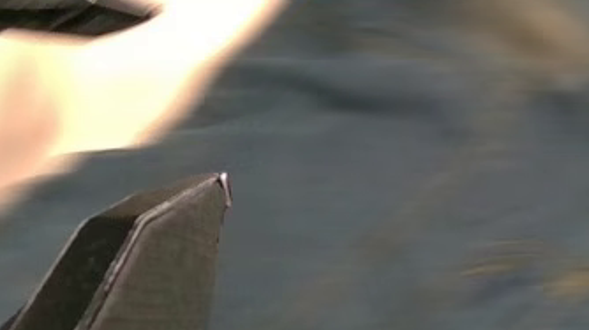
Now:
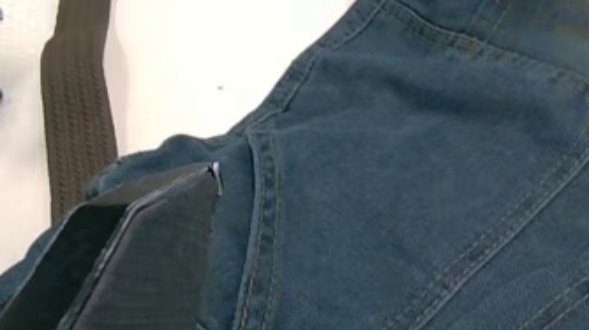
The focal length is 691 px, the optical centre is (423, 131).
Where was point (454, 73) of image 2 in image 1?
[364, 71]
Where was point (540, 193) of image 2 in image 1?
[439, 182]
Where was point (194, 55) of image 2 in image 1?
[121, 65]
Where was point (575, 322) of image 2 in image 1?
[461, 300]
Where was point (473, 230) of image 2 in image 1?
[373, 219]
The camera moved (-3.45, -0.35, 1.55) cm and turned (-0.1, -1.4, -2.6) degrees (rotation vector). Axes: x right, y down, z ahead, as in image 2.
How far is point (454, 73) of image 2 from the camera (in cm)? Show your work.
In image 1: (364, 71)
Lens distortion: small
Without the rotation = (364, 71) rotated by (0.1, 1.4, 2.6) degrees = (384, 68)
Disparity in x = 384 - 454 = -70 px
Pixels from centre = 384 - 423 = -39 px
Depth = (focal length * move right - pixels from centre * move ahead) / disparity = (691 * (-3.45) - (-39) * 1.55) / (-70) = (-2383.95 - (-60.45)) / (-70) = -2323.5 / (-70) = 33.2 cm
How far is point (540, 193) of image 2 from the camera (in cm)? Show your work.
In image 1: (439, 182)
Lens distortion: small
Without the rotation = (439, 182) rotated by (0.1, 1.4, 2.6) degrees = (454, 182)
Disparity in x = 454 - 540 = -86 px
Pixels from centre = 454 - 423 = 31 px
Depth = (focal length * move right - pixels from centre * move ahead) / disparity = (691 * (-3.45) - 31 * 1.55) / (-86) = (-2383.95 - 48.05) / (-86) = -2432 / (-86) = 28.3 cm
